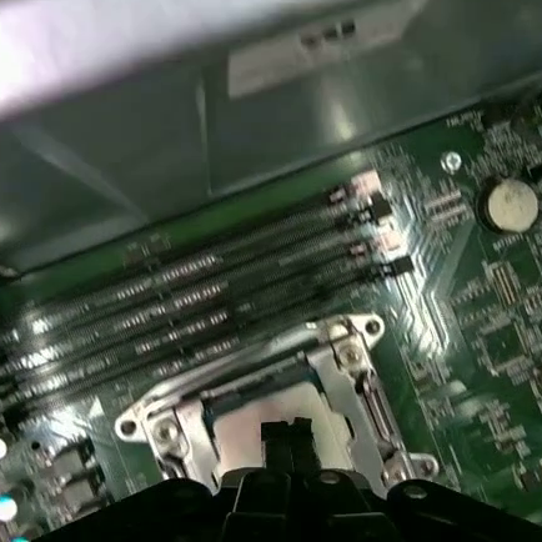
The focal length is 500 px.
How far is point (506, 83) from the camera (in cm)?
17.1
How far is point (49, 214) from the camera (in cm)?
11.4
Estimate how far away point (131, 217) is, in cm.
15.1
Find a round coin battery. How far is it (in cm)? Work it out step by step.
Location: (511, 204)
Opposite edges: (478, 206), (538, 206)
Apparent span = 538 − 478 = 60 px
Actual span ≈ 2.2 cm
Distance from the camera = focal length × actual span / apparent span = 500 × 2.2 / 60 = 18.3 cm
